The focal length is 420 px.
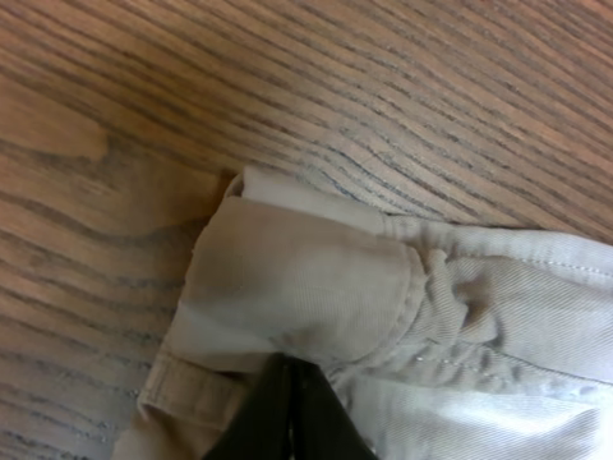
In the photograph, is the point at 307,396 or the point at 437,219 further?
the point at 437,219

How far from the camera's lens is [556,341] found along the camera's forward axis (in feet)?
0.376

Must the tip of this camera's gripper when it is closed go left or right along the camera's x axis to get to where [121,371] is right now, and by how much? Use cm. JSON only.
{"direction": "left", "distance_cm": 4.5}

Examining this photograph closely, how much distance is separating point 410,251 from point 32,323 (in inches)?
3.97

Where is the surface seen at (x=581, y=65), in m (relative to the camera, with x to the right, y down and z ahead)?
(0.079, -0.047, 0.120)

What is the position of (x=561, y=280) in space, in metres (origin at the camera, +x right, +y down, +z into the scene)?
(0.072, 0.014, 0.118)

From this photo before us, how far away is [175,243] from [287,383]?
5.0 cm

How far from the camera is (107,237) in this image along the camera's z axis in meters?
0.105

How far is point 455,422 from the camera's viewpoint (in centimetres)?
11.5

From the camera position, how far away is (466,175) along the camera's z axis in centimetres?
11.7

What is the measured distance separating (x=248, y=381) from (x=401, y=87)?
0.289 feet

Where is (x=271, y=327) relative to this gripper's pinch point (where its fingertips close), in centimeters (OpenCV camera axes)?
(-0.5, -1.0, 0.8)

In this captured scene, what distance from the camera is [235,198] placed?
0.342 feet

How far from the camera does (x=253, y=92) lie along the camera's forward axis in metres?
0.108

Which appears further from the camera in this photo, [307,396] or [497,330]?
[497,330]

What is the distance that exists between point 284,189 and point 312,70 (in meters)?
0.033

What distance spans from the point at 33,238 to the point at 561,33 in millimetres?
154

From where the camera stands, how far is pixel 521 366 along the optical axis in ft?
0.374

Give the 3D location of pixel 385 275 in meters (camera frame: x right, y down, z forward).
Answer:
(0.020, 0.012, 0.108)

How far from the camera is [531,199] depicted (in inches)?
4.76

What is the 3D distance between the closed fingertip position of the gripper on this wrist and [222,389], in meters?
0.023

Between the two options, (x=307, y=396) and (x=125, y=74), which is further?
(x=125, y=74)

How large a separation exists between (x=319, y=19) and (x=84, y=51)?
60mm

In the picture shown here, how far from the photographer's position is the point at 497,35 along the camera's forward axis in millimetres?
116

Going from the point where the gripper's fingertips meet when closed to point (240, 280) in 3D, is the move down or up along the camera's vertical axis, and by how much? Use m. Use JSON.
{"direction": "up", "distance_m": 0.022}
